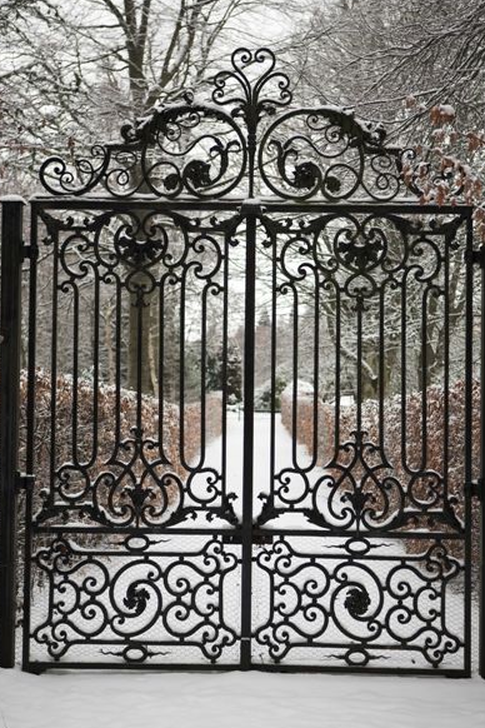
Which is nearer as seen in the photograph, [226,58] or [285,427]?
[226,58]

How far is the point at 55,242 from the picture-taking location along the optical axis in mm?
4652

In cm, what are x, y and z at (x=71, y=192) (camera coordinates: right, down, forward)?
(-109, -110, 473)

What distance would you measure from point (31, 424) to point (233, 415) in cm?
3044

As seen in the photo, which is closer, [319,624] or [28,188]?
[319,624]

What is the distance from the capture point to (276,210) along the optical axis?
4.70 m

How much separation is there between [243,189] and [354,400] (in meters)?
4.63

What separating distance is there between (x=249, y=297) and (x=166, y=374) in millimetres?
14759

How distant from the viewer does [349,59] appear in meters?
9.30

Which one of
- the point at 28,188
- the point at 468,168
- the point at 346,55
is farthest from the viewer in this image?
the point at 28,188

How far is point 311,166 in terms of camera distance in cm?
465

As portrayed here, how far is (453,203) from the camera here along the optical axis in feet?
13.5

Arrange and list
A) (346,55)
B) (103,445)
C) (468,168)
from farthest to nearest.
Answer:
(346,55)
(103,445)
(468,168)

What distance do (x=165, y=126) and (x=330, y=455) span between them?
10.1 m

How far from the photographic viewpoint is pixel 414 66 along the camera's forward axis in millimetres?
5787

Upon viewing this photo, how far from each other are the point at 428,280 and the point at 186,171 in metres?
1.66

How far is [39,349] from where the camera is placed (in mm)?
19324

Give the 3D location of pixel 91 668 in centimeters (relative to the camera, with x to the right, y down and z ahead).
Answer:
(-94, 191, 461)

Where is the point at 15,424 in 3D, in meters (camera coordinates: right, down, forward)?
(-1.44, 0.39, 4.69)

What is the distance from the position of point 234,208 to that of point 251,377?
3.58 feet

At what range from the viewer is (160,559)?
7.43m

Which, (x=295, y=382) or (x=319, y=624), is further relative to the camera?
(x=319, y=624)

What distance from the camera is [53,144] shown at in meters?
9.70
